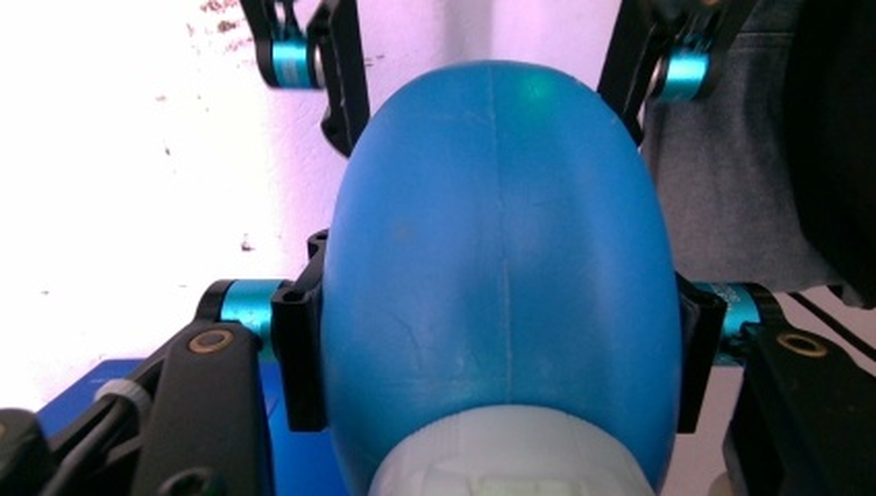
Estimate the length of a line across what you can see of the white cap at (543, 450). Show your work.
True span ≈ 3.3 cm
Edges: (391, 450), (627, 450)
Span in pixels = 627 - 391 = 236 px
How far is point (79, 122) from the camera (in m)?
0.273
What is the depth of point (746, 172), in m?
0.350
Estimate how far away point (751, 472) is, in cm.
6.9
